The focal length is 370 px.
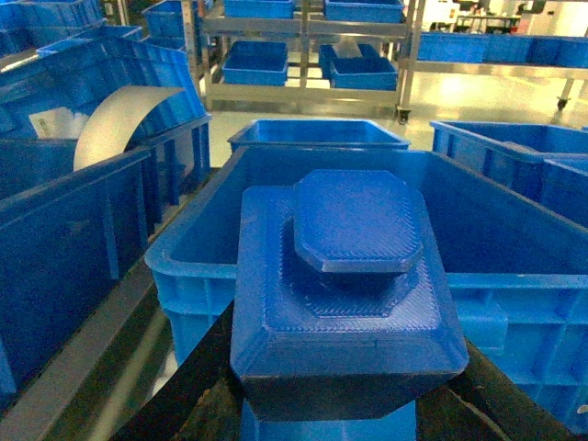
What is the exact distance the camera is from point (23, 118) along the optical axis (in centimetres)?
59.7

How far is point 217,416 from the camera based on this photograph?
0.210 ft

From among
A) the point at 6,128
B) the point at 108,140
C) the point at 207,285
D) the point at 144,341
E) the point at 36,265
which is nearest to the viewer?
the point at 207,285

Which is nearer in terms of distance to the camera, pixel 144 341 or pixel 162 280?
pixel 162 280

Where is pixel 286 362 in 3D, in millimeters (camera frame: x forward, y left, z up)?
(62, 3, -22)

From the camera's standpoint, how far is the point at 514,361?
0.237 m

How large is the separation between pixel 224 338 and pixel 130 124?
0.535 meters

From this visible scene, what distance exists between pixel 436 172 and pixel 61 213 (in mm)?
495

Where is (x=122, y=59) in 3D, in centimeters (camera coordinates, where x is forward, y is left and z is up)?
(60.1, 29.7, 27.8)

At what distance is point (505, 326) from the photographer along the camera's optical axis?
0.207 metres

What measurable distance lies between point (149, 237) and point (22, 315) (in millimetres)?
317

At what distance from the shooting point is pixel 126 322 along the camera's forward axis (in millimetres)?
397

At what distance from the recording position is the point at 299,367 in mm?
62

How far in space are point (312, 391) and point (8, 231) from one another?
332 millimetres

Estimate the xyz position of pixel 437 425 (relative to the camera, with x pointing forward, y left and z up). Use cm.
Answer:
(7.1, -2.6, -3.8)

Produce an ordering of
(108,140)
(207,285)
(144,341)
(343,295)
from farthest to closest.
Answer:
1. (108,140)
2. (144,341)
3. (207,285)
4. (343,295)

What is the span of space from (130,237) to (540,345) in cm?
50.7

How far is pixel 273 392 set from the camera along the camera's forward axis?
0.225 feet

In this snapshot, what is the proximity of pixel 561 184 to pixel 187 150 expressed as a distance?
0.720 m

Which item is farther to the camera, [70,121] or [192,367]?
[70,121]

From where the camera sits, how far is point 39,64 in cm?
55.2

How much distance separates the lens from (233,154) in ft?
1.780

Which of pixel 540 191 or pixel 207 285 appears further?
pixel 540 191
